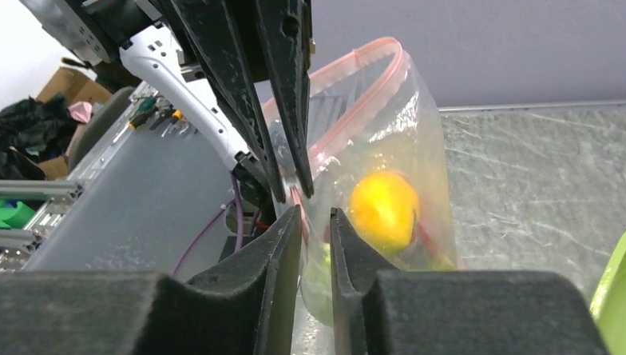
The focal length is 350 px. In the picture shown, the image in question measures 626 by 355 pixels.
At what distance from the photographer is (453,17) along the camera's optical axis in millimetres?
556

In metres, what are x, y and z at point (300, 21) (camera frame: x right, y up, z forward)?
(-0.005, 0.068, 0.151)

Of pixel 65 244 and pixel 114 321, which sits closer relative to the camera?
pixel 114 321

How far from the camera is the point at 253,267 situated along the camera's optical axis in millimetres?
83

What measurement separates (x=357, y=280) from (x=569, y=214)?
49.9 cm

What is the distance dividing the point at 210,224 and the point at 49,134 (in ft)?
6.977

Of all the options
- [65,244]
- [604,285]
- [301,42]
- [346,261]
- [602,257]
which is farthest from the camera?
[65,244]

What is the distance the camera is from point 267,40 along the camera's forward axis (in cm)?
15.0

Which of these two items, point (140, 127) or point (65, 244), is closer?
point (65, 244)

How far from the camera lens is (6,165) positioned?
1.948 metres

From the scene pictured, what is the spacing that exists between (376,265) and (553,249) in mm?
448

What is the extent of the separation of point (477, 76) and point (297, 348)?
0.545 metres

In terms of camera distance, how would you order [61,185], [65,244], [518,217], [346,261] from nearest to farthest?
[346,261], [518,217], [65,244], [61,185]

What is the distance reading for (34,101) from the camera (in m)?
2.319

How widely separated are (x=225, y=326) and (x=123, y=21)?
459mm

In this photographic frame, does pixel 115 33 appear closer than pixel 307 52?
No

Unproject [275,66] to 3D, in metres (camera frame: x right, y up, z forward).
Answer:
(-0.017, 0.050, 0.155)

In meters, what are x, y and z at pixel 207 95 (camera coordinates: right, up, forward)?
(-0.131, 0.102, 0.435)

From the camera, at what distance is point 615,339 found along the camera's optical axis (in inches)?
13.51

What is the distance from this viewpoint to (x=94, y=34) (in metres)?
0.398

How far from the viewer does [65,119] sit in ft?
7.312

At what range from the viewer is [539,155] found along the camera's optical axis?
1.698 feet

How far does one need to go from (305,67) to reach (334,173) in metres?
0.058
